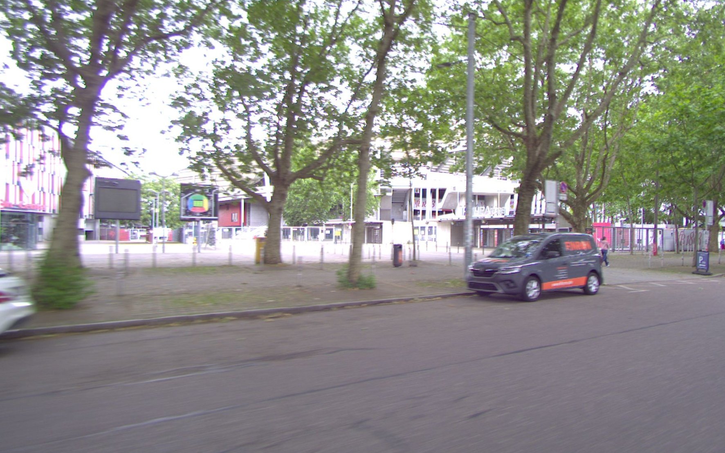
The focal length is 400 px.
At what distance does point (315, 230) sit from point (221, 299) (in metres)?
53.9

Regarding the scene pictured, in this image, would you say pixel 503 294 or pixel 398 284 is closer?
pixel 503 294

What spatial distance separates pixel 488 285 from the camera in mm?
10344

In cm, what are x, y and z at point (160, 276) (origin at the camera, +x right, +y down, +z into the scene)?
(-675, 162, 1370)

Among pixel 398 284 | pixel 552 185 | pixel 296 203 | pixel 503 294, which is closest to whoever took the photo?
pixel 503 294

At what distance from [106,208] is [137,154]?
15818mm

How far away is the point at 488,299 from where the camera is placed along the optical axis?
10.2 meters

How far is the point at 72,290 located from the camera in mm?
8634

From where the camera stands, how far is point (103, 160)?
17283mm

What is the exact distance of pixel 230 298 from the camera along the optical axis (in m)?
9.88

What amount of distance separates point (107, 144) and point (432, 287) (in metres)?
14.9

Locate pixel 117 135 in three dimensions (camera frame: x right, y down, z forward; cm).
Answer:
(-962, -342, 1621)

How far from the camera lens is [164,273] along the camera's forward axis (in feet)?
47.1

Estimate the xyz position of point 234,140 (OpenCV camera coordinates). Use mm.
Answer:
(-6692, -4334, 21343)

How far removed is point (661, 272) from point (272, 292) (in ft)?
60.7

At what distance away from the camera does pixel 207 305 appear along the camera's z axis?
8.99m

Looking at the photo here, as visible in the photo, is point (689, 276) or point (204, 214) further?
point (204, 214)

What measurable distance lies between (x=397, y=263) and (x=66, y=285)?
1332 centimetres

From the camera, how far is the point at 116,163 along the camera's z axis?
55.3ft

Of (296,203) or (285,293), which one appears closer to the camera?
(285,293)

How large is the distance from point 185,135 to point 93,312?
18228 millimetres

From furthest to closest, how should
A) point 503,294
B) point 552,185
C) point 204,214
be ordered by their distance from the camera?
point 204,214
point 552,185
point 503,294

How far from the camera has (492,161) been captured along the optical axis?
31474 mm
